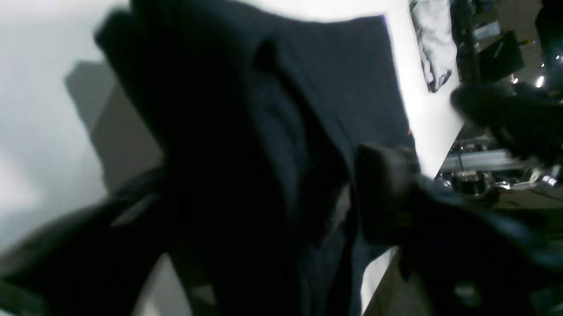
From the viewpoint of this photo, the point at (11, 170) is 7.5 cm away.
